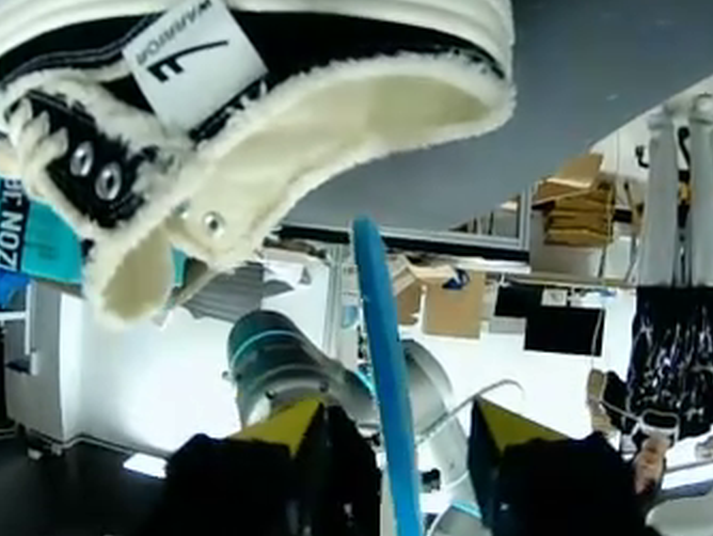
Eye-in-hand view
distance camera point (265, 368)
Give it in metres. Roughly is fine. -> Roughly 0.37 metres from the viewpoint.
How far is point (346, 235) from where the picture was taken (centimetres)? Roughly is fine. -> I'd say 149 centimetres.
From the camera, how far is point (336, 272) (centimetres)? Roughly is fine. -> 153 centimetres from the camera.
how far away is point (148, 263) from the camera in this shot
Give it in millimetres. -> Roughly 165 millimetres from the viewpoint.
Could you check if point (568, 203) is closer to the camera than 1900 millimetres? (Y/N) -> N
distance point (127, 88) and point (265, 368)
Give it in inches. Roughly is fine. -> About 11 inches, straight-line.
